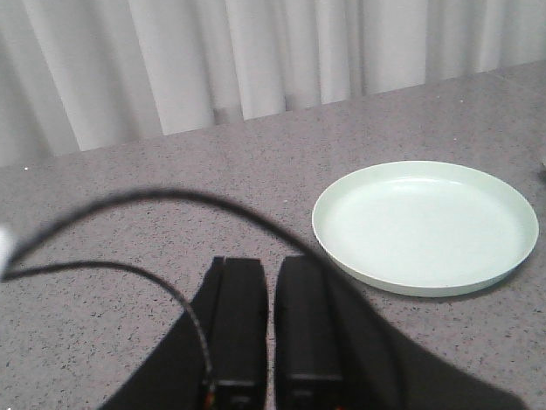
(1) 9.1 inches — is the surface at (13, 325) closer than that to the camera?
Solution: no
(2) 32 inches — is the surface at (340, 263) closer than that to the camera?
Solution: yes
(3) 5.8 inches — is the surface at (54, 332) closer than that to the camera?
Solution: no
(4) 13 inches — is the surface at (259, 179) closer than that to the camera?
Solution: no
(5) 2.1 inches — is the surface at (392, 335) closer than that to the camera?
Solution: no
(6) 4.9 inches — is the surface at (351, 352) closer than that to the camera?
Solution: yes
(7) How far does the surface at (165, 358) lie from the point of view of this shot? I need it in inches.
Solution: It's about 2.9 inches away.
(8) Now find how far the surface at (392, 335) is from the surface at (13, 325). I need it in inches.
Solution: The distance is about 15.0 inches.
